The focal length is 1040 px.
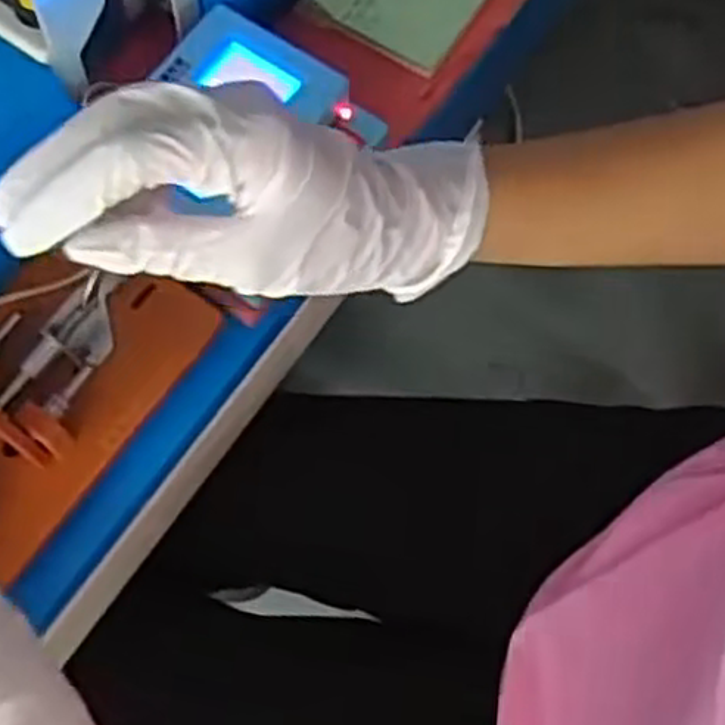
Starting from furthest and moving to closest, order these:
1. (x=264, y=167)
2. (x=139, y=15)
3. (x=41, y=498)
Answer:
1. (x=139, y=15)
2. (x=41, y=498)
3. (x=264, y=167)

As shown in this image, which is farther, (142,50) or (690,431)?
(690,431)

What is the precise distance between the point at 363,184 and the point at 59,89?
0.162 metres

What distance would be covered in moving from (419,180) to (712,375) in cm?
78.4

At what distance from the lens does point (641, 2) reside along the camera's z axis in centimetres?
128.6

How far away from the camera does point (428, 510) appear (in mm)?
613

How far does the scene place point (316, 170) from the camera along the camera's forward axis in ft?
1.055

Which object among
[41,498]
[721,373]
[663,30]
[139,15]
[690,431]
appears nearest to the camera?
[41,498]

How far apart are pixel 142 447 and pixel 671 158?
244 mm

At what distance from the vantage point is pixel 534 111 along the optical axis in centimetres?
138.1

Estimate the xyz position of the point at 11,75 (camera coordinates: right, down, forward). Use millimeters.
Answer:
(-147, -120, 419)

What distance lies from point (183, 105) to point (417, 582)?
37.9cm

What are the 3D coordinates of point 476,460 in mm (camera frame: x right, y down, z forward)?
(65, 56, 608)

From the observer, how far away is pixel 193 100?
0.307 metres

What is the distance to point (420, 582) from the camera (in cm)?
61.5

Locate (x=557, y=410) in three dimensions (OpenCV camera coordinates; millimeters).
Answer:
(109, 26, 599)

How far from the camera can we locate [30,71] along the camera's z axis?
0.419 m

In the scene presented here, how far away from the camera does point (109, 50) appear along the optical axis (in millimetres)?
521

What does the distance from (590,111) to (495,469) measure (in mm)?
916

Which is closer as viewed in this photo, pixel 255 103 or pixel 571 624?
pixel 255 103

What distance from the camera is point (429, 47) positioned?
507mm

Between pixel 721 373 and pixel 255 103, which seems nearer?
pixel 255 103

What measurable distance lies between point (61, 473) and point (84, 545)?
3.4 centimetres
